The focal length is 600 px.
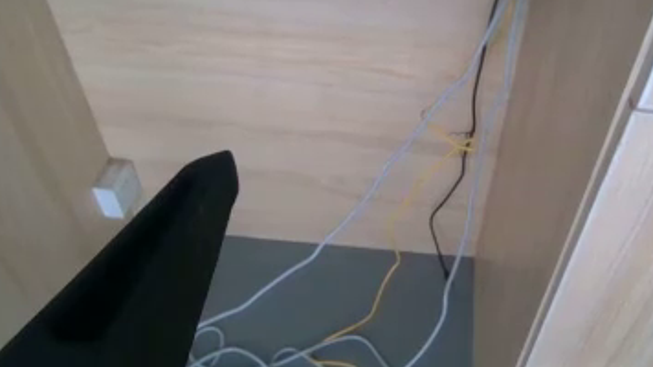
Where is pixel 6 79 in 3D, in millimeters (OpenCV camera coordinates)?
(-457, -150, 974)

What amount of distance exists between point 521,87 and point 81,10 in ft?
2.308

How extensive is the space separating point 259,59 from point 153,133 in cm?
29.2

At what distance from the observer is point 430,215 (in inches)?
46.84

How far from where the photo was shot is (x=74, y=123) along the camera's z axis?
113.8 centimetres

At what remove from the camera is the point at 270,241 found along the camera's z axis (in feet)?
4.416

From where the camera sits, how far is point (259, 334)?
1.203 meters

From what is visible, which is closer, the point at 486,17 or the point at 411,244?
the point at 486,17

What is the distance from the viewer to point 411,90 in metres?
1.008

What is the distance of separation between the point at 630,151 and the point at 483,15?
0.528 meters

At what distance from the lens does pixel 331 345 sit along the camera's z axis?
1.170m

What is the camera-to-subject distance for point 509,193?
870 mm

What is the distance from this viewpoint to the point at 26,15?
3.281 ft

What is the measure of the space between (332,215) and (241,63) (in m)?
0.377

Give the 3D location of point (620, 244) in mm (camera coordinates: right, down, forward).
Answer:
(250, 53, 481)

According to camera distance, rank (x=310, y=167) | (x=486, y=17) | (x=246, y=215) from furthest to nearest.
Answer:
(x=246, y=215), (x=310, y=167), (x=486, y=17)

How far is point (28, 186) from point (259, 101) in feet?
1.247

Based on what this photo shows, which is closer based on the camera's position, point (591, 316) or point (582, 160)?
point (582, 160)

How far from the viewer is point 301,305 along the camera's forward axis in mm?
1233

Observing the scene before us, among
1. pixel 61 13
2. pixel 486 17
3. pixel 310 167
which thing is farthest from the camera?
pixel 310 167

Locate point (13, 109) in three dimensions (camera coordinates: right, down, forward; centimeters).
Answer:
(-45.5, -10.9, 99.1)

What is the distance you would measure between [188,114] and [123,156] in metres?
0.198

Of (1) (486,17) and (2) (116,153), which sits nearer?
(1) (486,17)
